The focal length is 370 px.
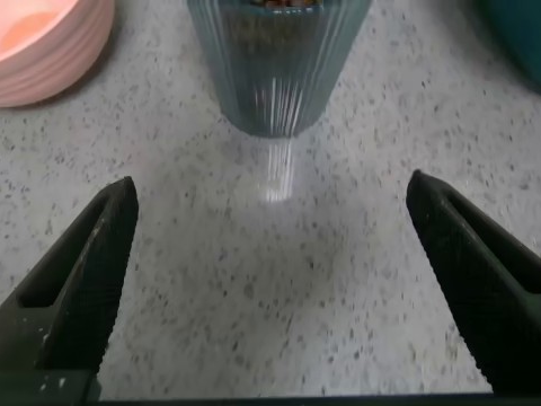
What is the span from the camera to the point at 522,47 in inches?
8.59

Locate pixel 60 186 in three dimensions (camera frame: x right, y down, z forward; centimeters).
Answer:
(-12.9, -1.0, 21.4)

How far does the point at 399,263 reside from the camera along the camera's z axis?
0.666 feet

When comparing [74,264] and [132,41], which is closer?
[74,264]

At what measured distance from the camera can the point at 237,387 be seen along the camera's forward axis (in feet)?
0.600

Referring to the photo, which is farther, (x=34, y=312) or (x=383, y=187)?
(x=383, y=187)

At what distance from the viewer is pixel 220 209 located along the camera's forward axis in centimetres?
21.1

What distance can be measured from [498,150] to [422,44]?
83 millimetres

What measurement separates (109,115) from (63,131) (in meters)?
0.031

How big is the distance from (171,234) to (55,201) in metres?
0.076

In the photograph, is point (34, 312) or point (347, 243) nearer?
point (34, 312)

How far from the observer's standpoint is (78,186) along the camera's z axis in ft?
0.702

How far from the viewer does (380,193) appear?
0.703 ft

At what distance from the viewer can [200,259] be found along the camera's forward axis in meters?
0.202

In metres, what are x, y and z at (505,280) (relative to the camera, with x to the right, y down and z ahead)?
(0.050, 0.016, 0.081)

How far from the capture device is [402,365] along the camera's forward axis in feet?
0.616

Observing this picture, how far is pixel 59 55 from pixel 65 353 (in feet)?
0.545
